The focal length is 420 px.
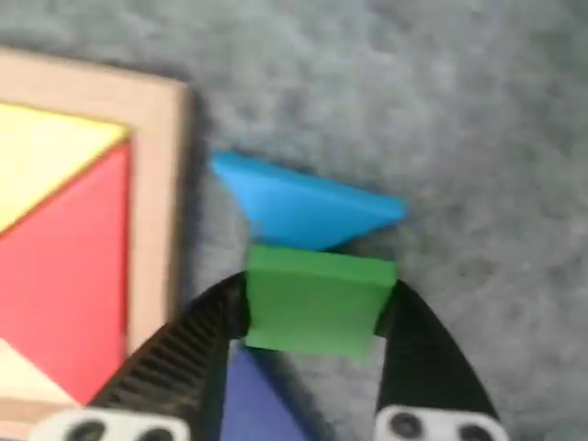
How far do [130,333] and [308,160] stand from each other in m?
0.068

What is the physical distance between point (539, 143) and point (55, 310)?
5.06 inches

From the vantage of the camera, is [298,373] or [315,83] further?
[298,373]

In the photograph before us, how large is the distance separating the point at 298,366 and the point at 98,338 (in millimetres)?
60

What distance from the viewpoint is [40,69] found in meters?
0.087

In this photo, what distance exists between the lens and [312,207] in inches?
3.94

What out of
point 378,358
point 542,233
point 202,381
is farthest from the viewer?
point 378,358

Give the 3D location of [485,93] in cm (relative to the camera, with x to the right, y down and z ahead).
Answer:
(4.4, -2.8, 9.5)

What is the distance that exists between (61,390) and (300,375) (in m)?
0.077

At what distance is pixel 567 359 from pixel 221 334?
0.107 metres

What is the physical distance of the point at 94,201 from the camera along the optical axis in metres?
0.096

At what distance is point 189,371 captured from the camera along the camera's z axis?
0.282ft

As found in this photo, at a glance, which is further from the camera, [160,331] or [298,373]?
[298,373]

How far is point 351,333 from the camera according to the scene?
11.4 centimetres

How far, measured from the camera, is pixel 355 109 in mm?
97

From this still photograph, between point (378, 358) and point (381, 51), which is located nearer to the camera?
point (381, 51)

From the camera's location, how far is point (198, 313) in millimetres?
100

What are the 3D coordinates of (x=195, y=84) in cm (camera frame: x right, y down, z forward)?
(-2.1, -3.0, 9.6)

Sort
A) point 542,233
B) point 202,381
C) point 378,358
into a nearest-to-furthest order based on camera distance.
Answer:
point 202,381 → point 542,233 → point 378,358

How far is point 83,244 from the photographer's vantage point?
10.2cm

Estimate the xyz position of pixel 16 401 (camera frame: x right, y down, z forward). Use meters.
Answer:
(-0.089, 0.060, 0.135)

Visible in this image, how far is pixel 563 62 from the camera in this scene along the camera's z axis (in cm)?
9.2

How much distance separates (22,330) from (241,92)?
0.087 m
